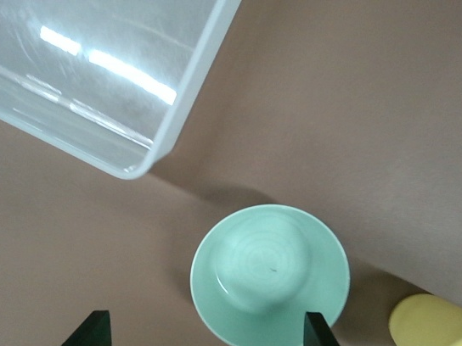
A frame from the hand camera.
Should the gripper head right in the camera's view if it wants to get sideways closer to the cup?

yes

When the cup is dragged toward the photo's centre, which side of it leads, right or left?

left

